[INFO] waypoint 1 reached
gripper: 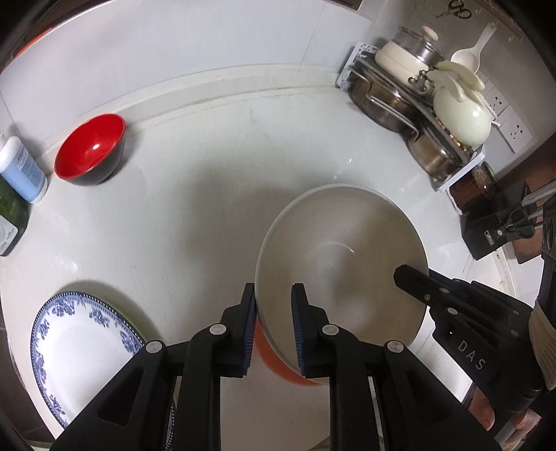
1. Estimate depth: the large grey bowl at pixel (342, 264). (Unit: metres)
Around 0.170 metres
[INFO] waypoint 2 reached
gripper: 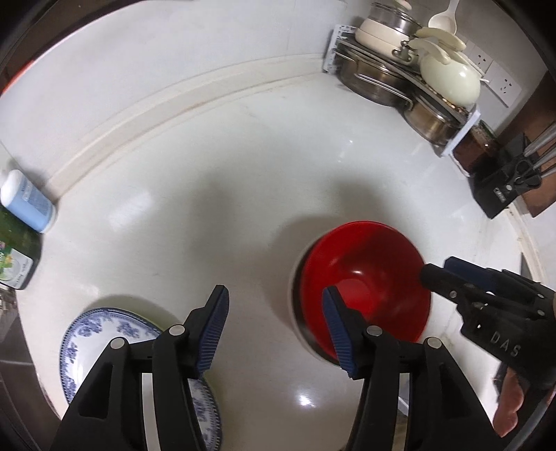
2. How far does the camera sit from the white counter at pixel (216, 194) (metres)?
Around 0.263 metres
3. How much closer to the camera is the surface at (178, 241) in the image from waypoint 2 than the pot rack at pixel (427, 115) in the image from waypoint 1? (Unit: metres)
0.085 metres
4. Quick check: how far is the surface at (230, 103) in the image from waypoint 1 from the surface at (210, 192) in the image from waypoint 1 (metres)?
Around 0.209 metres
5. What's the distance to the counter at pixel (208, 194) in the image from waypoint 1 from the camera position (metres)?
Around 0.261 metres
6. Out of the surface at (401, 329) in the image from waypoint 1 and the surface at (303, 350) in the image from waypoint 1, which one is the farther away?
The surface at (401, 329) in the image from waypoint 1
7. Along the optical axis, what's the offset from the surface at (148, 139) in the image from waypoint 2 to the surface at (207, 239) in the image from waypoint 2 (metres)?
Around -0.056 metres
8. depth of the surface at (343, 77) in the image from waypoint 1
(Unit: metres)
Around 0.429 metres
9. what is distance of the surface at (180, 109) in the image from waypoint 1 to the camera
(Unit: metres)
Around 0.310 metres
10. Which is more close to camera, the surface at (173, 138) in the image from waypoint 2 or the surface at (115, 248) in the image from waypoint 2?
The surface at (115, 248) in the image from waypoint 2
